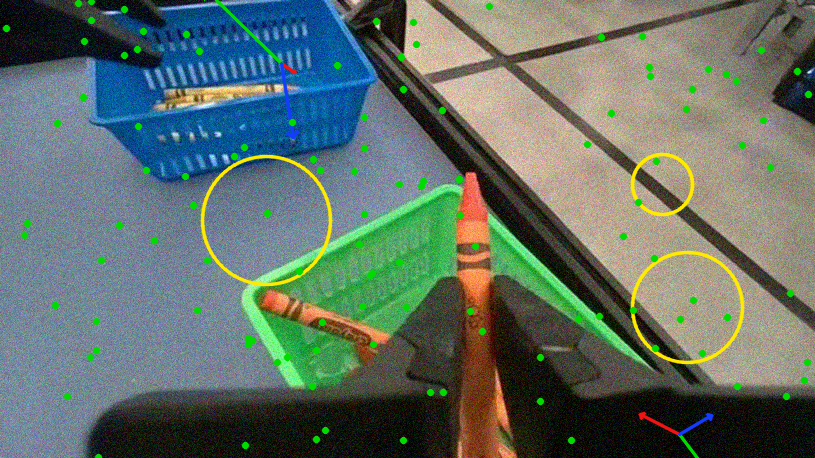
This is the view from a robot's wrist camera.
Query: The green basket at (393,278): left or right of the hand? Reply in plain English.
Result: The answer is left.
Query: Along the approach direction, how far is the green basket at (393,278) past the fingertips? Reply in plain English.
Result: 11 cm along the approach axis.
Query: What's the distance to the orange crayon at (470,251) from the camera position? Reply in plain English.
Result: 10 cm from the camera.
